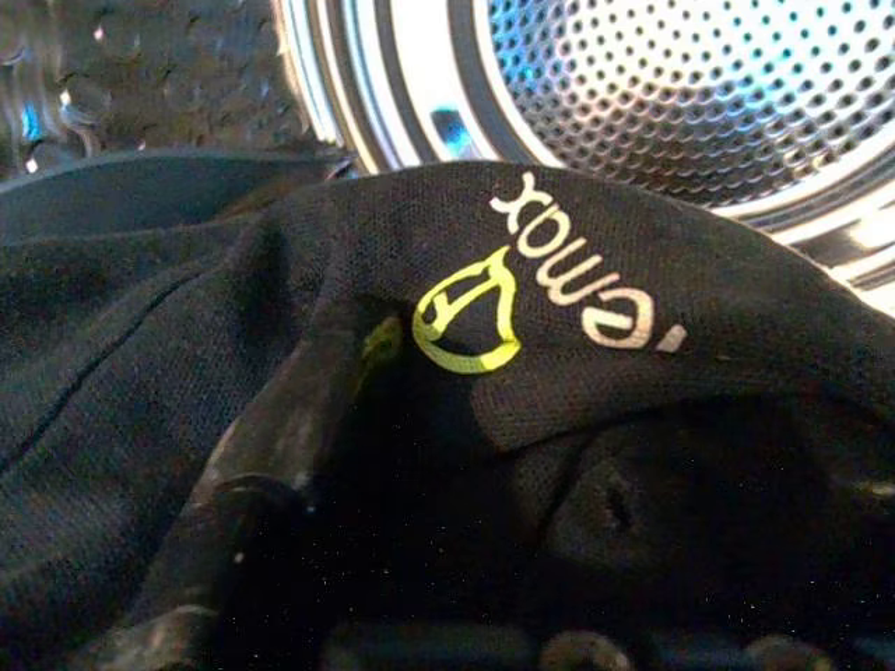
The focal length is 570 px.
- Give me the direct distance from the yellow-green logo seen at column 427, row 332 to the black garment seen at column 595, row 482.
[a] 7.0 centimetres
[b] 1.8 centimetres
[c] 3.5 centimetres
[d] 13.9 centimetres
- c
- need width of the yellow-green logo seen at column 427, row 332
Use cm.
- 1.7 centimetres.
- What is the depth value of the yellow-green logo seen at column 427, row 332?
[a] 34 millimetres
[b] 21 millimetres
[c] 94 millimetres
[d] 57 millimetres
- c
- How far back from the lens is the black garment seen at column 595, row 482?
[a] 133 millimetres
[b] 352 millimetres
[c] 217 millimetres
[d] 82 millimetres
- d
